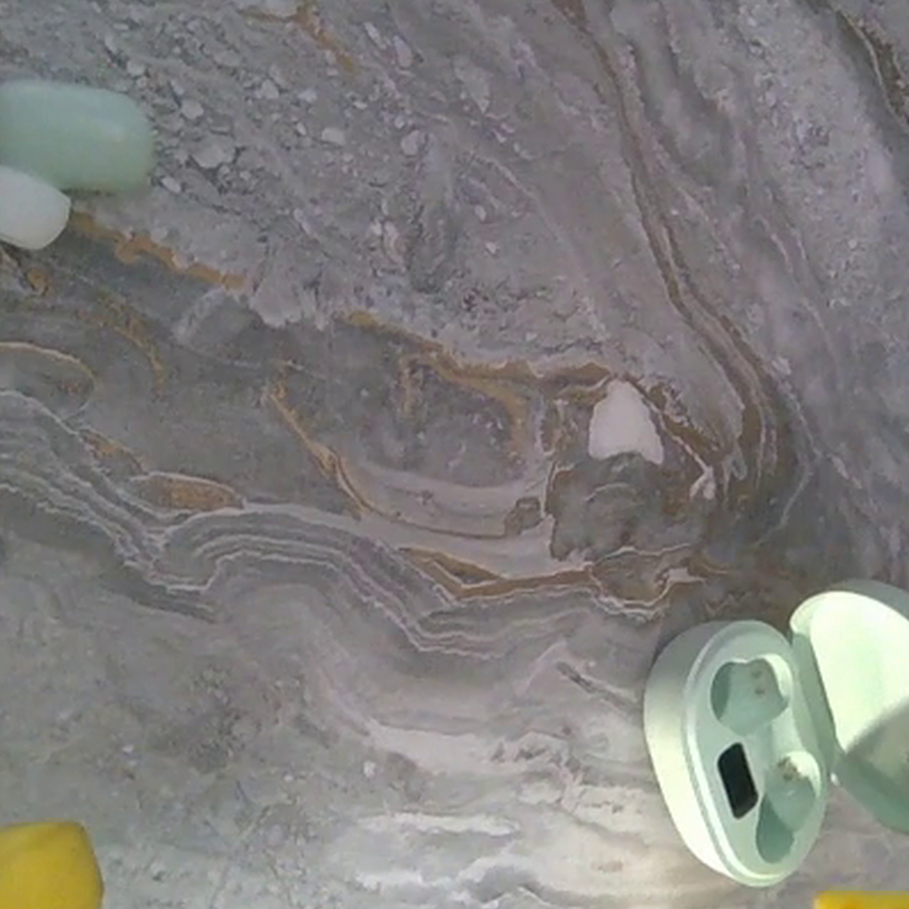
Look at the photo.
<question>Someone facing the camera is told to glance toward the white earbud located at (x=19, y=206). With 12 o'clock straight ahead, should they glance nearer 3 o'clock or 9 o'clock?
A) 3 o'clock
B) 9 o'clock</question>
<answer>A) 3 o'clock</answer>
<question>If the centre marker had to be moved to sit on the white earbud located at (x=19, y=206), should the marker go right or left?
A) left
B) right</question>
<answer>A) left</answer>
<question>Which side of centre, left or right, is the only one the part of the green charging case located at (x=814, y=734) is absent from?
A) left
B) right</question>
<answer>A) left</answer>
